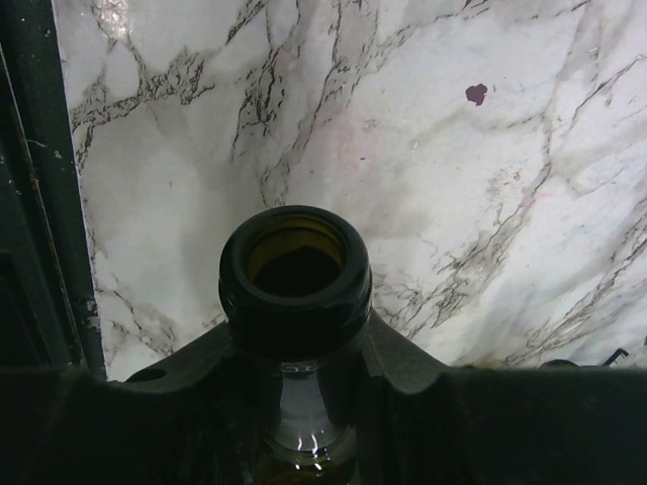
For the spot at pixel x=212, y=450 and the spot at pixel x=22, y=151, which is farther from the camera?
spot at pixel x=22, y=151
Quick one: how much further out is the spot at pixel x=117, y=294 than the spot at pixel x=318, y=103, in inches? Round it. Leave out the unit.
2
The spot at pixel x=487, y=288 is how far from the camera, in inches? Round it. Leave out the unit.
10
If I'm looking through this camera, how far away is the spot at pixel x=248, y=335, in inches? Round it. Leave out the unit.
4
